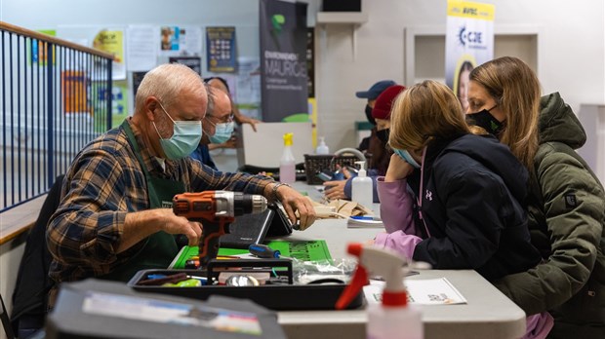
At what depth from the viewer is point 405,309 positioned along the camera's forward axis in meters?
0.81

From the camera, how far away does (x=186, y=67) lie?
2223 mm

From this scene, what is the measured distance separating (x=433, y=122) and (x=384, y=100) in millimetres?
1994

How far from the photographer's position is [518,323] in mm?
1274

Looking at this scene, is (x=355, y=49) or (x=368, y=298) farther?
(x=355, y=49)

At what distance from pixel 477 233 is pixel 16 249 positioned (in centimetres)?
229

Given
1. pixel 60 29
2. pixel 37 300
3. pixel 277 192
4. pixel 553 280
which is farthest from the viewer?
pixel 60 29

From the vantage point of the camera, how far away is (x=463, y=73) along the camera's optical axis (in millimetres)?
5875

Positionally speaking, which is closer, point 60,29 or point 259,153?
point 259,153

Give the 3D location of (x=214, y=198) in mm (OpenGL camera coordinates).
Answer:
(-187, -61, -1458)

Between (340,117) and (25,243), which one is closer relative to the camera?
(25,243)

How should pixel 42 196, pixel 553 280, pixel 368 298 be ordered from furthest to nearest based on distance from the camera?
pixel 42 196
pixel 553 280
pixel 368 298

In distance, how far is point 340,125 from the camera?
6605 millimetres

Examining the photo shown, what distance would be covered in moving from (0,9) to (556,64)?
5178 mm

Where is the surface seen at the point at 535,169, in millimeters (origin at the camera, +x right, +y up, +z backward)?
(725, 2, -2143)

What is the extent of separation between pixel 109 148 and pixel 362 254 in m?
1.32

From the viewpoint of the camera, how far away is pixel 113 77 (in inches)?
246

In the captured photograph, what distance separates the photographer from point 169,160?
227 centimetres

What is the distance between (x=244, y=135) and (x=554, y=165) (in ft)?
9.84

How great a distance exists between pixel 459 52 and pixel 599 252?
392 cm

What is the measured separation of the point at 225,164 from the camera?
6.28 meters

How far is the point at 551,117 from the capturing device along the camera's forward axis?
87.9 inches

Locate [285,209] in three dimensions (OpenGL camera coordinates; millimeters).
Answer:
(-56, -133, -2260)
